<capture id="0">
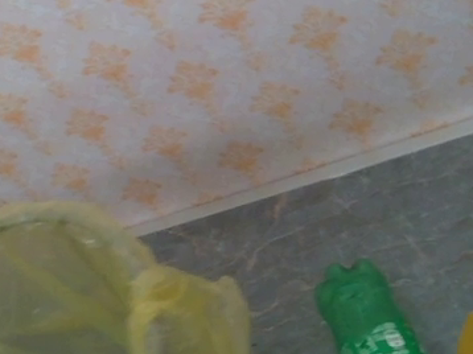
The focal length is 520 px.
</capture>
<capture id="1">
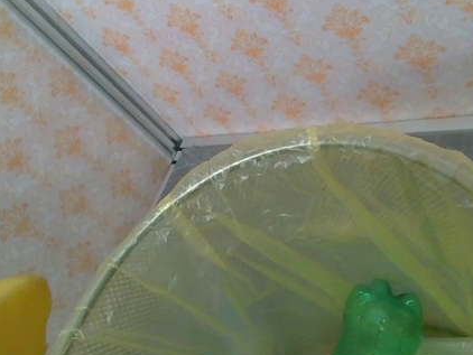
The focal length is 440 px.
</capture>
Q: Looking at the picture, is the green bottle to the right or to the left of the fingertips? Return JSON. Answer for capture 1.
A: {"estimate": "right"}
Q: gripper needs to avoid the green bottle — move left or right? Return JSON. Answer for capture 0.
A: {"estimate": "left"}
